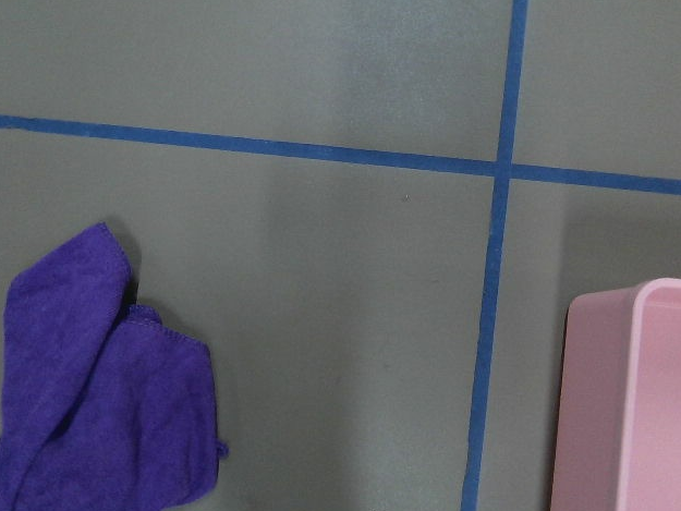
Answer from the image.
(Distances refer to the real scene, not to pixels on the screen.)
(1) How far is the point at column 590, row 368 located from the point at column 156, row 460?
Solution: 26.4 cm.
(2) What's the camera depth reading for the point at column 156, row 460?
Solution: 31.6 cm.
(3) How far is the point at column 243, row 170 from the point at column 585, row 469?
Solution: 27.4 cm.
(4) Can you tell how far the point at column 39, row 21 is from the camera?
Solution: 36.2 cm.
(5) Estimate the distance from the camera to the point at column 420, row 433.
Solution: 33.1 cm.
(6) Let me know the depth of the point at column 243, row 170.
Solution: 34.7 cm.
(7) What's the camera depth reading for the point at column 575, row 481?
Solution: 28.1 cm.
